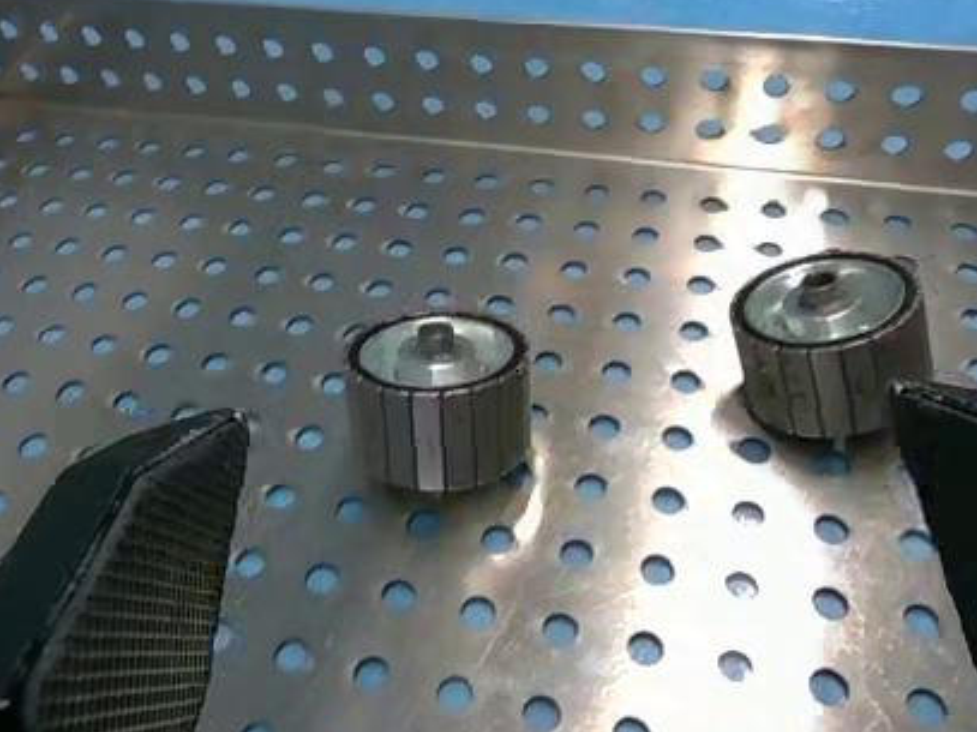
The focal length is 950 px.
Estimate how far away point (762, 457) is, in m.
0.220
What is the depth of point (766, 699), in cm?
18.0
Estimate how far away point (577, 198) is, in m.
0.278
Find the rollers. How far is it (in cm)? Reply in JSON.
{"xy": [438, 399], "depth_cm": 20.1}
